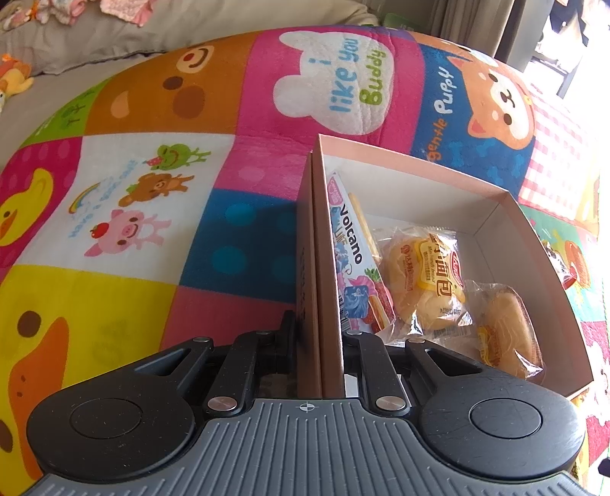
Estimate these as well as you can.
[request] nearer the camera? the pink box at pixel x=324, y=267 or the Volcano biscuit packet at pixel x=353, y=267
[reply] the pink box
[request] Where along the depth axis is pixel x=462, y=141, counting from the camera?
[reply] 11.9 inches
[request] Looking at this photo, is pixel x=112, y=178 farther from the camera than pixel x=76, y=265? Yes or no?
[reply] yes
